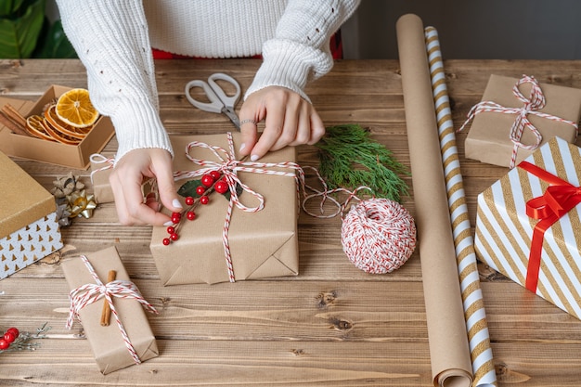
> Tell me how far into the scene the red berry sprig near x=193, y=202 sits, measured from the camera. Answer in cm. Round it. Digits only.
127
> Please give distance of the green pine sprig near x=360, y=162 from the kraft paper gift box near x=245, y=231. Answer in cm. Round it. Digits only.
23
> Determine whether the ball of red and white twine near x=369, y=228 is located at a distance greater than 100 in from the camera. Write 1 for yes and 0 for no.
0
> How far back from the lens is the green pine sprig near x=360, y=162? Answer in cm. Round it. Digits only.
140
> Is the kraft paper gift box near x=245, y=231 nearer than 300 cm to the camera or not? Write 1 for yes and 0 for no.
1
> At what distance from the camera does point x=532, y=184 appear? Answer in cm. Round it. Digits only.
124
